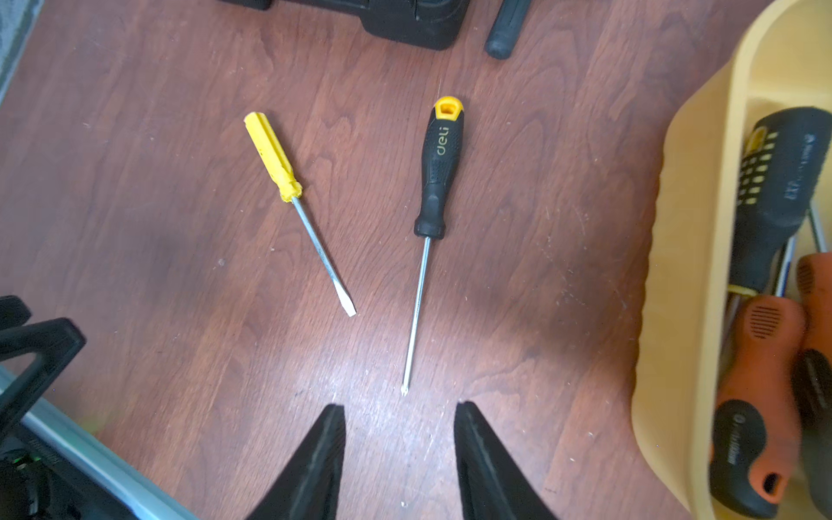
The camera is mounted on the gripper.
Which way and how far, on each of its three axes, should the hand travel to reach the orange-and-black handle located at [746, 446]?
Right: 164 mm; down: 51 mm; forward: 26 mm
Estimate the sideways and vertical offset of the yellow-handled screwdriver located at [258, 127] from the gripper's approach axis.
Left: 111 mm; up: 70 mm
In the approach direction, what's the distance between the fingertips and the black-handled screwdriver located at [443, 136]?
141 mm
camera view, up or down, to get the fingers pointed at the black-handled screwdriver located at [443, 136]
Up
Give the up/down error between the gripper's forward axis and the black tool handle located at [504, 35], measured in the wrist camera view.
Up: 125 mm
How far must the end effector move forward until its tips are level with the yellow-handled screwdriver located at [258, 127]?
176 mm
